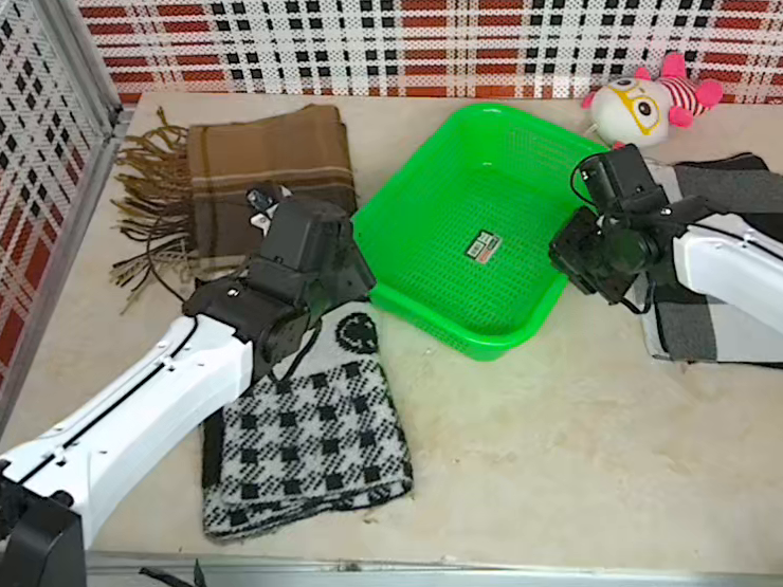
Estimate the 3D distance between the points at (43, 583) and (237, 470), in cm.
43.6
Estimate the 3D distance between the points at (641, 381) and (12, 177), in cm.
85.3
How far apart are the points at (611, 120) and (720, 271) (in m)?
0.540
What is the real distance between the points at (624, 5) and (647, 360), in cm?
52.5
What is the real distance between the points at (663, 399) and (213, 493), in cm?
53.2
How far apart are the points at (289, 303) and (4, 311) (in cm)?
56.0
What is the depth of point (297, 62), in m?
1.242
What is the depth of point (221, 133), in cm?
118.0
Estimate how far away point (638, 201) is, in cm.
75.4
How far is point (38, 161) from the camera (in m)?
1.093
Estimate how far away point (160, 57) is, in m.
1.221
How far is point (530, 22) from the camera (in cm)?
118.2
